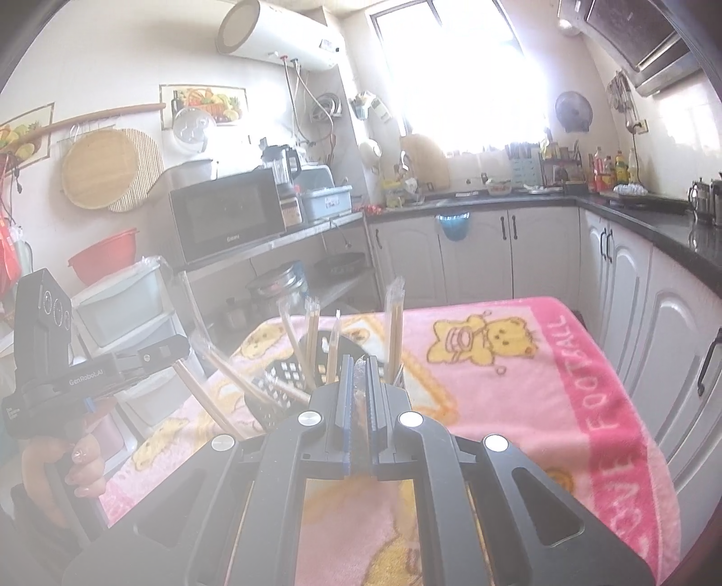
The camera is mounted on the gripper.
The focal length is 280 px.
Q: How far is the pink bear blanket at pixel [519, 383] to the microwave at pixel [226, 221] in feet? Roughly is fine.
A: 3 ft
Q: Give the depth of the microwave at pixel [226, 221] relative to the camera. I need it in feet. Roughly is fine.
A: 3 ft
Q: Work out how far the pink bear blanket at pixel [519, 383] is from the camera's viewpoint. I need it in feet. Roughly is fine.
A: 1 ft
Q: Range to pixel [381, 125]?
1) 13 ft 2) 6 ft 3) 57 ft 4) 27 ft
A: 2) 6 ft
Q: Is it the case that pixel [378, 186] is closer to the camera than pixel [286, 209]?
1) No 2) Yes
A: 1) No
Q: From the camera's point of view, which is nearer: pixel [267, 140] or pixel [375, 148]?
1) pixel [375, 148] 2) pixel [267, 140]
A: 2) pixel [267, 140]
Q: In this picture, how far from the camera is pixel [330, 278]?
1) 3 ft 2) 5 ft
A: 2) 5 ft
